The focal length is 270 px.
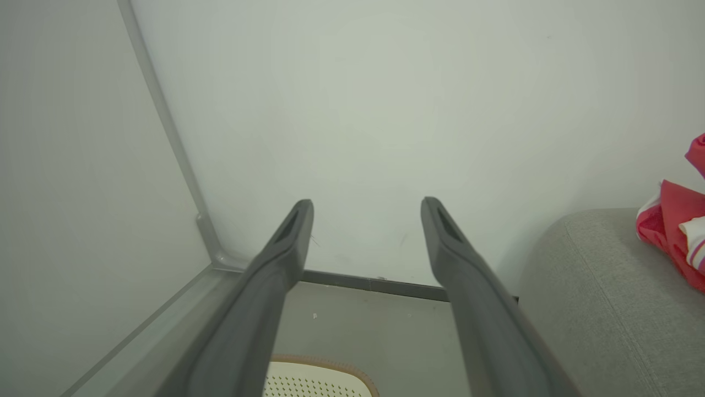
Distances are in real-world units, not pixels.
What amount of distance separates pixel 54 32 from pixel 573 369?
1.00m

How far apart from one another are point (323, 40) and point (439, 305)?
69.0cm

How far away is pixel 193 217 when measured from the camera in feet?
2.61

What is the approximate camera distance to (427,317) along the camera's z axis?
2.291ft

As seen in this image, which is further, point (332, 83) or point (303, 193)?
point (303, 193)

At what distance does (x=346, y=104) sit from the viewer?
56.2cm

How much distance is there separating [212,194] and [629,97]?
3.132 ft

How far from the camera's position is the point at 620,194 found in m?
0.48

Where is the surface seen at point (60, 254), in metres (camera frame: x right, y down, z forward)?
(-0.581, 0.117, 0.512)

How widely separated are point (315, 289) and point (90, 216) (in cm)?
57.5

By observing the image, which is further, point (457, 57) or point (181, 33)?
point (181, 33)

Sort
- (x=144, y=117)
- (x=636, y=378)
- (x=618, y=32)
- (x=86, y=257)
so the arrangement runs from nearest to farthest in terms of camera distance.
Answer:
(x=636, y=378)
(x=618, y=32)
(x=86, y=257)
(x=144, y=117)

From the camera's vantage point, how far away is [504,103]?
0.47 meters

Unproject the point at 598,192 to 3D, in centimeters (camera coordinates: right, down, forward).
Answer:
(45.4, -0.6, 48.7)

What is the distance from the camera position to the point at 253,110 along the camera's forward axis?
635 millimetres

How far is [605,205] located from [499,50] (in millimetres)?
351

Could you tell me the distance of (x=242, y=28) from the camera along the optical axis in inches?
21.76

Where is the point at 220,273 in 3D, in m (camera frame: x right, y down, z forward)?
(-0.439, 0.259, 0.902)

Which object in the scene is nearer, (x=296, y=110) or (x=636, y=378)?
(x=636, y=378)

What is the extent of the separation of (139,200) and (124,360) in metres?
0.39

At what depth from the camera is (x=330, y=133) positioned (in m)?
0.60

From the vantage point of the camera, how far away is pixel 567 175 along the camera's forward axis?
491 millimetres

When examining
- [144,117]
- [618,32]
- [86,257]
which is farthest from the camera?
[144,117]
